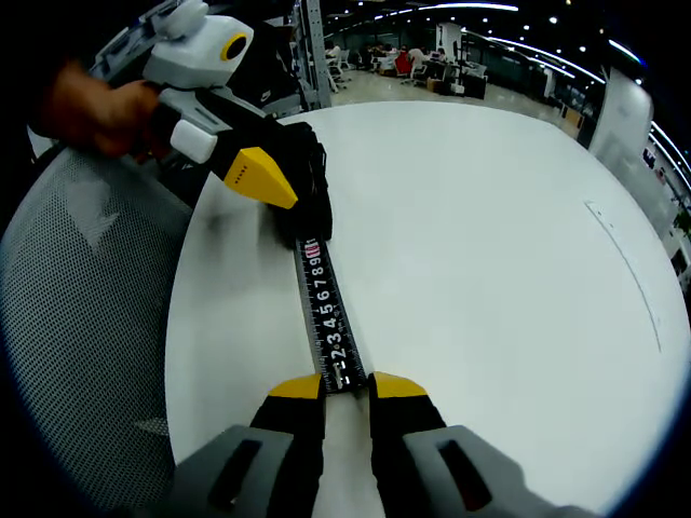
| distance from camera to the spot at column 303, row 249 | 17 cm |
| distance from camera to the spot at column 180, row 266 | 19 cm |
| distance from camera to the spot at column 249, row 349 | 14 cm |
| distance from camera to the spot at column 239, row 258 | 19 cm |
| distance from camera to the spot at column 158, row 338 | 16 cm |
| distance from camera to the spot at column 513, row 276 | 15 cm |
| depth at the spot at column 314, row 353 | 14 cm |
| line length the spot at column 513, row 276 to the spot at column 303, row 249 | 17 cm |
